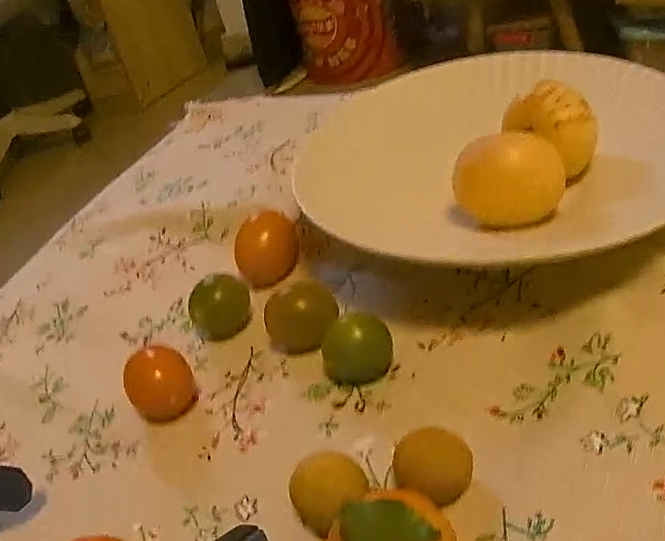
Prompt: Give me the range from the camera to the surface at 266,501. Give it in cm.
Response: 22.4 cm

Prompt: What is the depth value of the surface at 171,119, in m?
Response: 1.641 m

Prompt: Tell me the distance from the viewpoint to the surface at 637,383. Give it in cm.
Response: 20.5 cm

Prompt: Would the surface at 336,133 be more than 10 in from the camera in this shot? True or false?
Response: true

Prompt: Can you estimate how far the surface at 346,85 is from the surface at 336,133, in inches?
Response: 44.3 in

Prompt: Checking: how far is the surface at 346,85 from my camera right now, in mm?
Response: 1426 mm

